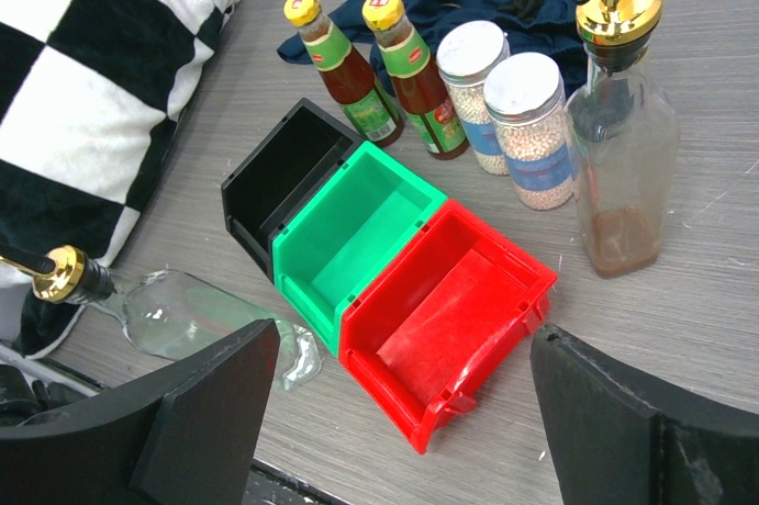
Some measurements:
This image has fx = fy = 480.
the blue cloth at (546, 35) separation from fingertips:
45cm
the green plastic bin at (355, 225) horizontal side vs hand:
Left
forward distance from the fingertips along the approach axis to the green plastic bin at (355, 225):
30cm
